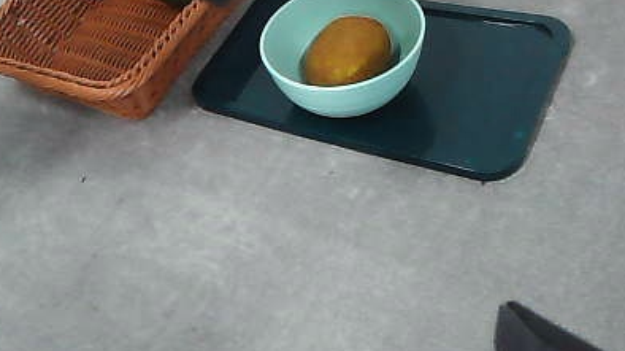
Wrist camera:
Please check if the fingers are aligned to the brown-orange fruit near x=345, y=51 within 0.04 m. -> no
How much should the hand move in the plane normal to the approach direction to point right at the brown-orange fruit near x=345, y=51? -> right 0.074 m, down 0.046 m
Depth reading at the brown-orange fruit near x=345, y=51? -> roughly 0.519 m
